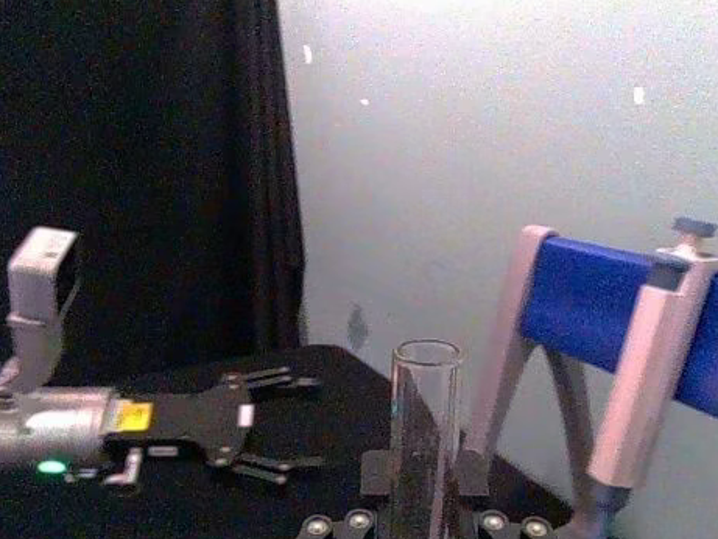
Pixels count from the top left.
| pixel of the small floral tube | Not visible. |
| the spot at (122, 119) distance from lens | 0.981 m. |
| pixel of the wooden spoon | Not in frame. |
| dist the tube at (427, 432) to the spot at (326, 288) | 0.895 m. |
